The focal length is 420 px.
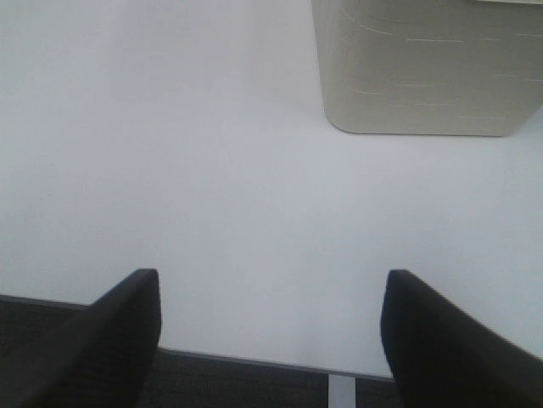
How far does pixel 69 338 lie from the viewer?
0.081 meters

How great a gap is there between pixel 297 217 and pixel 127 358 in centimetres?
30.6

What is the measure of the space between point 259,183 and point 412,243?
0.154m

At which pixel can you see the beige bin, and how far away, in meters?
(424, 76), 0.379 meters

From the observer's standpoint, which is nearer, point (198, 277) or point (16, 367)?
point (16, 367)

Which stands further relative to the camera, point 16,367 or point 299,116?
point 299,116

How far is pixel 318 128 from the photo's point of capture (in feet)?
1.536

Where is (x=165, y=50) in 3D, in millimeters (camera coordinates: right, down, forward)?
(-132, -173, 531)

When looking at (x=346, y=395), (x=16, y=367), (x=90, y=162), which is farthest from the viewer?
(x=90, y=162)

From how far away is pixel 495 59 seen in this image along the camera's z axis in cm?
35.9

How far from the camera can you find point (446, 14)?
31.6 centimetres

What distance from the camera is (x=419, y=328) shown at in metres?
0.096

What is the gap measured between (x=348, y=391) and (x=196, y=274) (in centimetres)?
14.7

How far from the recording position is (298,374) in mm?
323

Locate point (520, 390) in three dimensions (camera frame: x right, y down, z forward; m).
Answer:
(0.038, 0.030, 0.065)

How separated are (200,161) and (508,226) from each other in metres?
0.303

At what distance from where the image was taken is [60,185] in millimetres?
400

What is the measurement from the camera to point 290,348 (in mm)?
323
